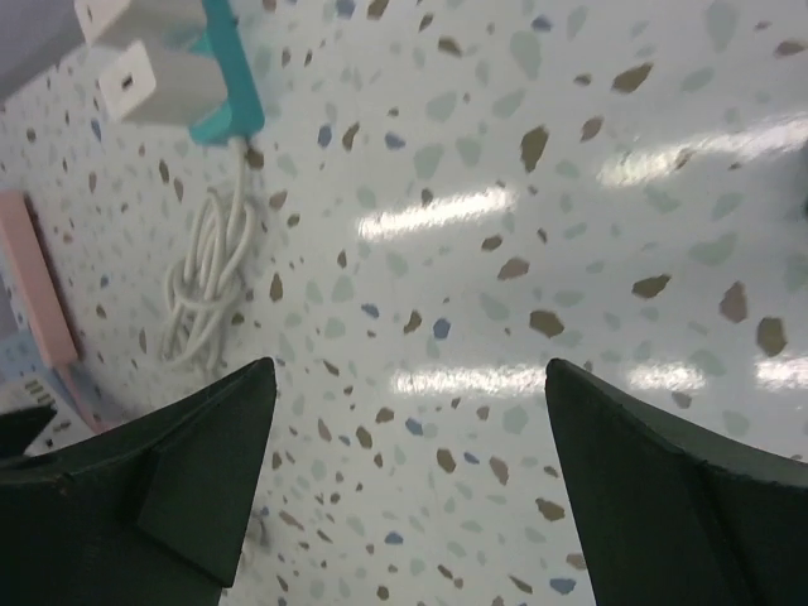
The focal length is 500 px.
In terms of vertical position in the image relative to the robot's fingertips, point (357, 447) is further down.
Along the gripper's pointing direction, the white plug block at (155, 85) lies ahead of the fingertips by 21.0 cm.
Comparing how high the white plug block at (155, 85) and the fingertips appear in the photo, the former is higher.
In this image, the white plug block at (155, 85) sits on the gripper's left.
